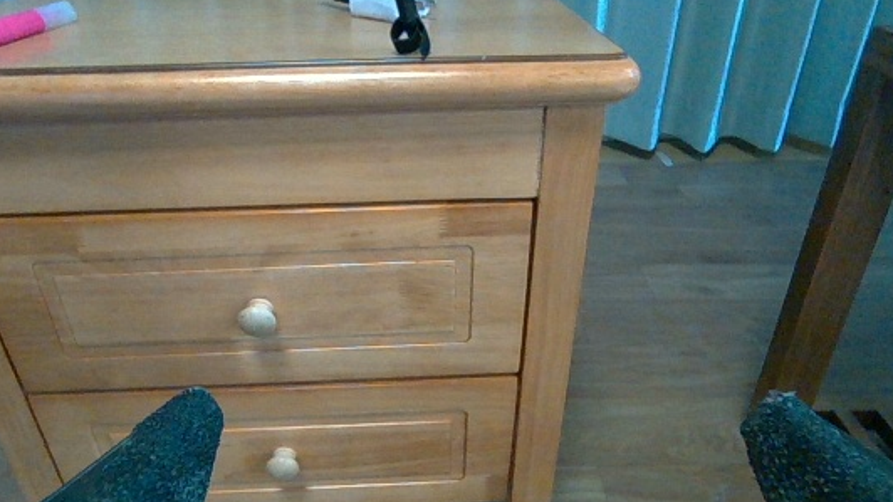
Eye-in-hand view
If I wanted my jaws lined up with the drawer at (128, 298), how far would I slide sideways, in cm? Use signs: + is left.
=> 20.2
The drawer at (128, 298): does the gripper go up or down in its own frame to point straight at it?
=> down
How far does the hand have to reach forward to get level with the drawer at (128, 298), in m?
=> 0.300
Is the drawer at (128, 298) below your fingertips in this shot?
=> no
